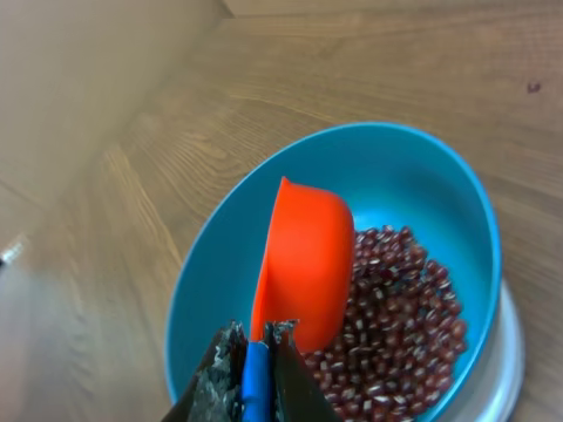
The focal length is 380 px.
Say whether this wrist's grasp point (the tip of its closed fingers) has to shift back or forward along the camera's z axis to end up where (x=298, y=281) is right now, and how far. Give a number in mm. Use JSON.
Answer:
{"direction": "forward", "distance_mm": 28}

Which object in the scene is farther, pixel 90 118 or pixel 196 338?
pixel 90 118

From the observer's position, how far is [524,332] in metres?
0.200

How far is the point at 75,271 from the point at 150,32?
0.526m

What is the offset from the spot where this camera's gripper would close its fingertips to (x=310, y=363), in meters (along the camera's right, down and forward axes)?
(0.019, 0.046, 0.105)

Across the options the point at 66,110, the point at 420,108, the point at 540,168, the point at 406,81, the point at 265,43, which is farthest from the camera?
the point at 66,110

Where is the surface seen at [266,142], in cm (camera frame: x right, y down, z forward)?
(-1.8, -8.1, 45.2)

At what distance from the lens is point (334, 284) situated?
0.127m

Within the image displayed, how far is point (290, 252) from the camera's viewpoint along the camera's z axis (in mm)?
124

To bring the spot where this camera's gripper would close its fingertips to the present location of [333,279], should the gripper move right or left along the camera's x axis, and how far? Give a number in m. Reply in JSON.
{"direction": "right", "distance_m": 0.022}

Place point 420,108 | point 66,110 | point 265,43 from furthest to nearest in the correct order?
point 66,110 > point 265,43 > point 420,108

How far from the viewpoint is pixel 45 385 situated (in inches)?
17.54

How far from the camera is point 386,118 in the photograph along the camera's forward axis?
1.156ft

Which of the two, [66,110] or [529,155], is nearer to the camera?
[529,155]

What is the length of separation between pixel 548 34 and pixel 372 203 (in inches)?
8.17

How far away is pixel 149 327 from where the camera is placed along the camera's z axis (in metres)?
0.385

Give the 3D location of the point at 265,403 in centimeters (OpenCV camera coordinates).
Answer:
(-0.3, 3.4, 6.6)

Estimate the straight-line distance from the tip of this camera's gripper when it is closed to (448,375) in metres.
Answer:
0.110

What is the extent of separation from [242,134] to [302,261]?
39.9 centimetres

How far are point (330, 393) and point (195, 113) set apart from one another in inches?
21.48

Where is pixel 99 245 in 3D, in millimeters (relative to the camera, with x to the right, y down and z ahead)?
(-282, 53, 574)

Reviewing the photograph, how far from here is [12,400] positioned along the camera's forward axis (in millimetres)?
473

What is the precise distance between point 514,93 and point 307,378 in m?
0.298

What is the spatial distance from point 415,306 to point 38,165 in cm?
88.2

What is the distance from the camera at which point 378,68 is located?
0.403 metres

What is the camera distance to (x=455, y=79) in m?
0.329

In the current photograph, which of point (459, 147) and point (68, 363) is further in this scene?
point (68, 363)
